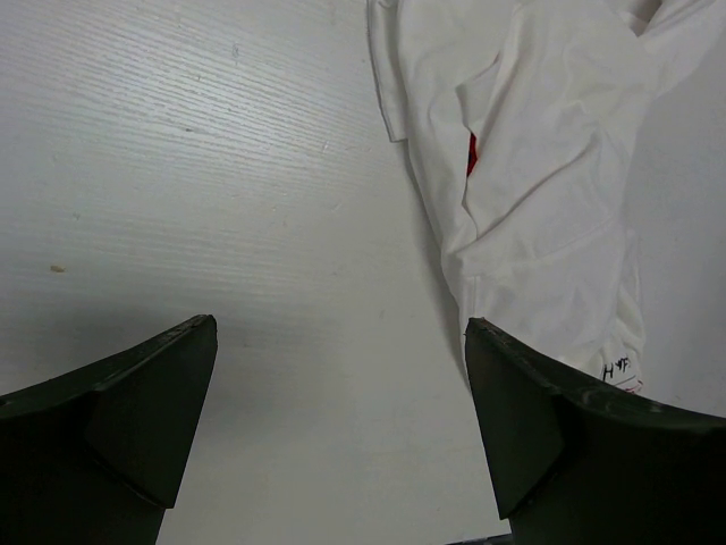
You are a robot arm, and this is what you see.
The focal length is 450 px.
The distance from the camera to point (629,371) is 355 mm.
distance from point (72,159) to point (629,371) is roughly 410 mm
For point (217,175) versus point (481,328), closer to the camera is point (481,328).
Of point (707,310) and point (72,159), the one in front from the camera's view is point (72,159).
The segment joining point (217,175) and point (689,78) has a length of 435 mm.
